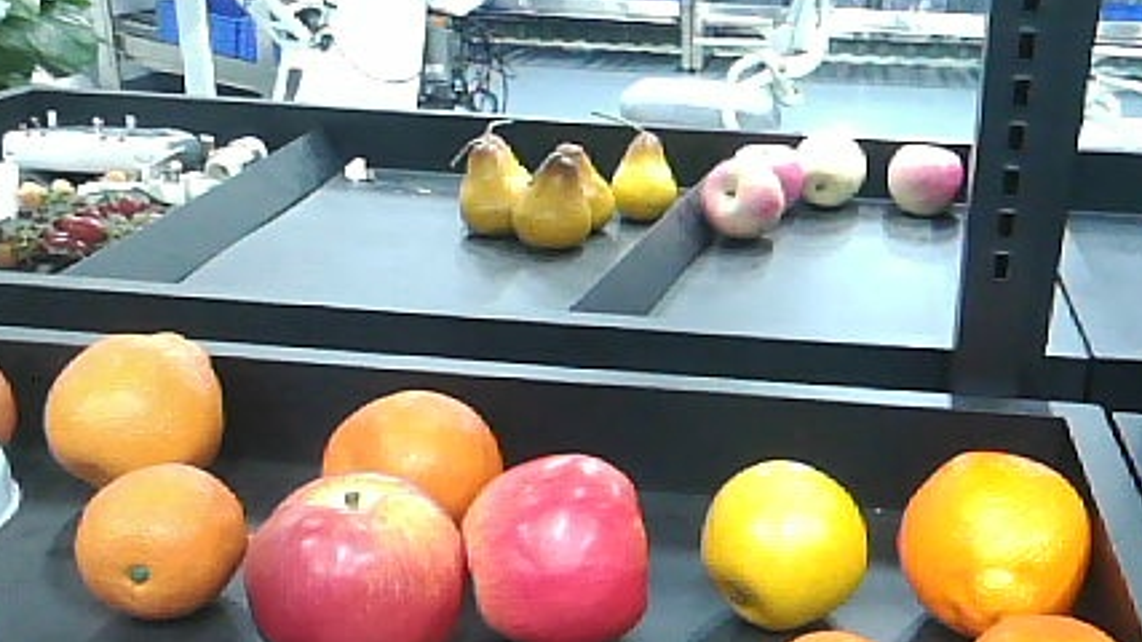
Is the lemon closer to the image's right edge than to its left edge?
[1] yes [2] no
=> 1
To centre the lemon in the photo, should the camera be panned left or right?
[1] right [2] left
=> 1
